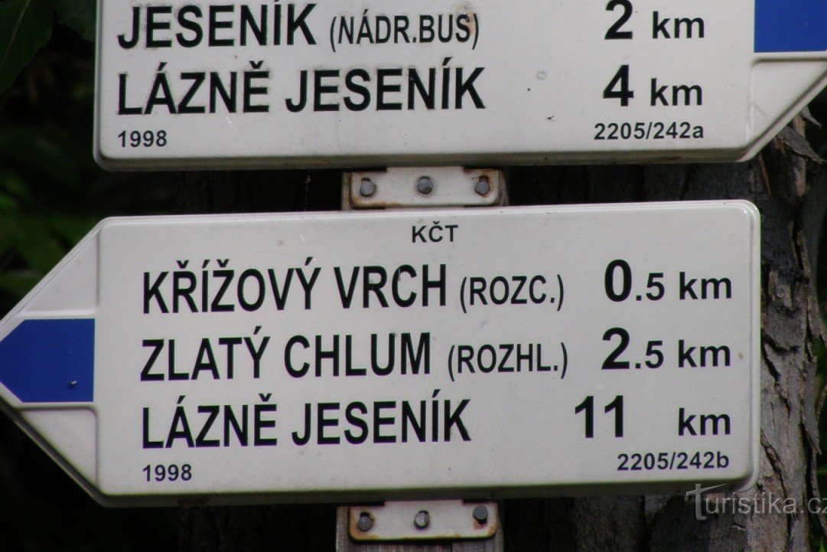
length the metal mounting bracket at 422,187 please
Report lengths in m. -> 0.083 m
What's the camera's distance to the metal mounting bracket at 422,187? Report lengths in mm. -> 880 mm
